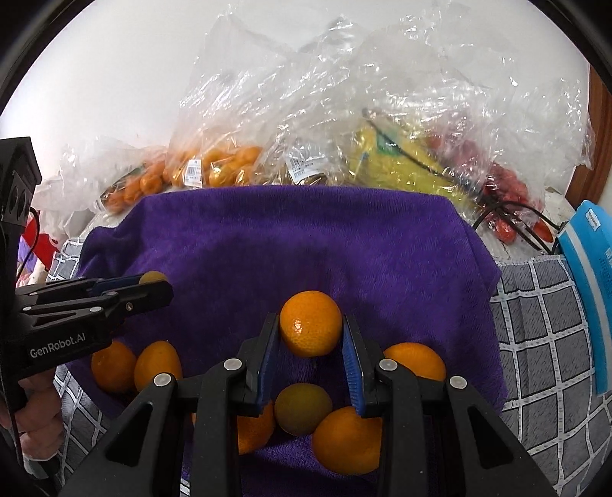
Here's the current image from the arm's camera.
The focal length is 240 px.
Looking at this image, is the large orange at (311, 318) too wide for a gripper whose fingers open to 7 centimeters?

no

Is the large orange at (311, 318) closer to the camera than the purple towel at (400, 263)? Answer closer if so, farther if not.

closer

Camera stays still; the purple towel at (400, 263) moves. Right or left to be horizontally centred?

left

